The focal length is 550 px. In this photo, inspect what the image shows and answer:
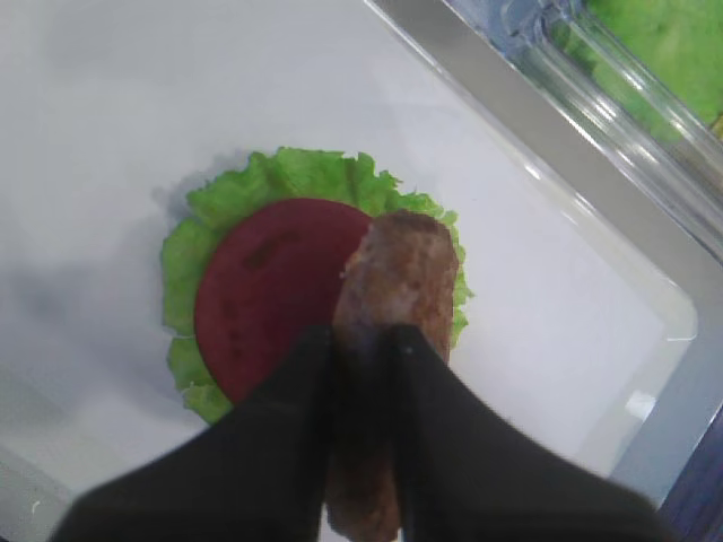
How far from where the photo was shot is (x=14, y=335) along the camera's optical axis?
20.0cm

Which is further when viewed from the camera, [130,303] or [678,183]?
[678,183]

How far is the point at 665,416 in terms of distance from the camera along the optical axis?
0.867ft

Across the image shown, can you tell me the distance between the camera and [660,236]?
257 mm

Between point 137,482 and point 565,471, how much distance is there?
0.048 m

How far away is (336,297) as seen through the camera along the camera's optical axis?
202 millimetres

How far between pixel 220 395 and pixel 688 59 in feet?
0.779

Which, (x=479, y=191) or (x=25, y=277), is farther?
(x=479, y=191)

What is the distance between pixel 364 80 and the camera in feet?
0.776

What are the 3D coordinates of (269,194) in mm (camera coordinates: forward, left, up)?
(201, 35, 22)

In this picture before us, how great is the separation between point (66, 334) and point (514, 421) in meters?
0.189

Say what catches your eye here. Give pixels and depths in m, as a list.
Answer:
- red tomato slice [272, 287]: 0.196 m
- brown patty [389, 306]: 0.116 m

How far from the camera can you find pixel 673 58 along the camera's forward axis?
0.778 ft

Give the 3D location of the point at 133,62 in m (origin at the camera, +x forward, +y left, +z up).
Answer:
(0.213, 0.089, 0.073)

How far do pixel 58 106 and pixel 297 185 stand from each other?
94mm

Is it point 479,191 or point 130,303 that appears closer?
point 130,303

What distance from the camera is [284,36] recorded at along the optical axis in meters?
0.228

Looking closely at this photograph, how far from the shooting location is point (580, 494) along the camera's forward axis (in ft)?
0.187
